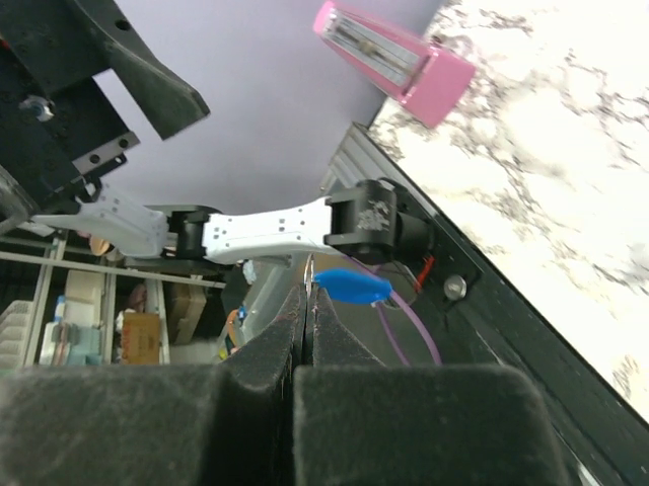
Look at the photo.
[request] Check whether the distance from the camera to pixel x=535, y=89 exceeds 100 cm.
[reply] no
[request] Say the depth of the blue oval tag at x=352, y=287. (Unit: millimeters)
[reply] I'd say 161 mm.
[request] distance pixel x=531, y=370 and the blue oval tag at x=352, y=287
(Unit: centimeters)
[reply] Looks like 31.8 cm.
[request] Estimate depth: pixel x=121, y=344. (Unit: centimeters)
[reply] The depth is 211.5 cm.
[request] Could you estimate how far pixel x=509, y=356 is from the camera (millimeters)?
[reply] Around 411 mm.
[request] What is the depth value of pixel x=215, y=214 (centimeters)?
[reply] About 54.5 cm.
